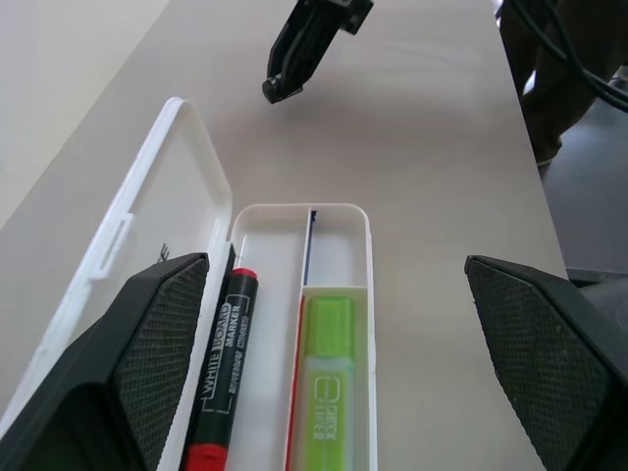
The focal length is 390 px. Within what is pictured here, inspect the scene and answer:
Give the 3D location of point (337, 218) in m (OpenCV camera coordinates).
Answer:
(0.015, -0.012, 0.247)

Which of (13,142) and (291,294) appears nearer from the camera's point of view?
(291,294)

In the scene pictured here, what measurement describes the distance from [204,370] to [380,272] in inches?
4.18

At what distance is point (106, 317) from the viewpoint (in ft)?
0.216

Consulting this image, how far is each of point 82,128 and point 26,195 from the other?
82 millimetres

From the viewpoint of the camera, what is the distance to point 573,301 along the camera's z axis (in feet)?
0.226

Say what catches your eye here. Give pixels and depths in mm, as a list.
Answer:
- red marker (221,382): 175 mm
- lime-green highlighter (329,382): 176 mm

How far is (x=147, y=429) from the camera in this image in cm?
6.5

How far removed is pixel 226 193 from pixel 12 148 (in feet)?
0.742

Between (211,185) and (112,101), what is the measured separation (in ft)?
0.732

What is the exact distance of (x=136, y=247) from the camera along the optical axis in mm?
140

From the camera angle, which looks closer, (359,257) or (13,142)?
(359,257)

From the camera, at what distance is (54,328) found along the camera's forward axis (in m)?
0.100

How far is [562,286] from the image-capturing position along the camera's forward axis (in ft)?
0.239

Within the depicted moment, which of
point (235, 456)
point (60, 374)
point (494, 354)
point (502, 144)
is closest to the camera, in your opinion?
point (60, 374)

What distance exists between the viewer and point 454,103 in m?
0.308

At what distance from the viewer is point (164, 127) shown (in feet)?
0.508

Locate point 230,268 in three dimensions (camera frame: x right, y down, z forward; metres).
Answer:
(-0.048, 0.018, 0.223)
